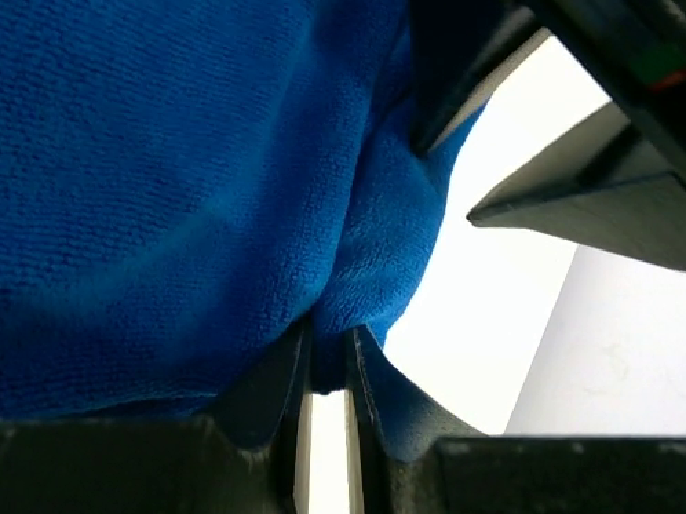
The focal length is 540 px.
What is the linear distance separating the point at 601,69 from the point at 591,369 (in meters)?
0.601

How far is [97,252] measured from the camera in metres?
0.096

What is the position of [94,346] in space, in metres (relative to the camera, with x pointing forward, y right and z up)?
(0.101, -0.047, -0.017)

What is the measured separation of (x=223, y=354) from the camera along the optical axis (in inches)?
4.95

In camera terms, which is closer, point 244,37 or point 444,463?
point 444,463

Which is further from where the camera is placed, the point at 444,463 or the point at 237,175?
the point at 237,175

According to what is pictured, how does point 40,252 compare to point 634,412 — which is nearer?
point 40,252

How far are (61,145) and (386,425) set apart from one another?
2.76 inches

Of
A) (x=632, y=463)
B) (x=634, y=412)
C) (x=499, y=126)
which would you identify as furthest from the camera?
(x=634, y=412)

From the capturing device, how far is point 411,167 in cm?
15.0

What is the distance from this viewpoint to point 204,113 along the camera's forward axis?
11.4 centimetres

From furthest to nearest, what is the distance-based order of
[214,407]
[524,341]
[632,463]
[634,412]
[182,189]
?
[634,412] → [524,341] → [182,189] → [214,407] → [632,463]

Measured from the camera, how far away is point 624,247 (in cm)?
9.6

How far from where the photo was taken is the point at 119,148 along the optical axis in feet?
0.325

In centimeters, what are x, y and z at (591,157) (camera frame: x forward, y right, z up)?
(9.5, 4.4, 1.7)

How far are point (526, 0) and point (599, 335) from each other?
614 mm

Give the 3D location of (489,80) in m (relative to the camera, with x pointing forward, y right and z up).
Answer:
(0.107, 0.029, 0.034)

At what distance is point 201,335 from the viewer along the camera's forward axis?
0.400 ft

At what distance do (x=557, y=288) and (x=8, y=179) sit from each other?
574 millimetres

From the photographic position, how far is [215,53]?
115 mm

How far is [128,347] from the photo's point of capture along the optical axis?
107 millimetres
